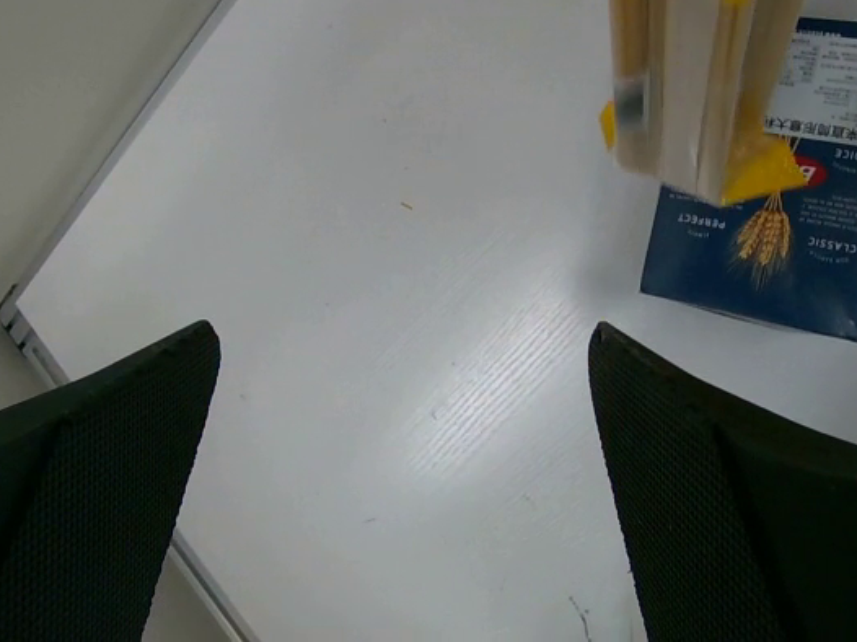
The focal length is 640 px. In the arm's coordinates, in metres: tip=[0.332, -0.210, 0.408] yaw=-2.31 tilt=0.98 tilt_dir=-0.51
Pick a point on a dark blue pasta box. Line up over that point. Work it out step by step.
Dark blue pasta box: pixel (792, 258)
Spot straight below the gripper: (578, 307)
Gap right in the picture ≈ 0.144 m
Gap up in the picture ≈ 0.034 m
Picture right, in the arm's axes = (cos(yaw), sin(yaw)) = (cos(-2.31), sin(-2.31)) = (-0.674, -0.739)
Picture up, in the arm's axes = (-sin(yaw), cos(yaw)) = (0.739, -0.674)
Move = gap right · picture right + gap up · picture up = 0.144 · (-0.674, -0.739) + 0.034 · (0.739, -0.674) = (-0.072, -0.129) m
New position = tip + move = (0.332, -0.210) + (-0.072, -0.129) = (0.260, -0.339) m
Distance to move = √((-0.072)² + (-0.129)²) = 0.148 m
Lined up before moving (within 0.02 m)? 0.148 ≥ 0.02, so no
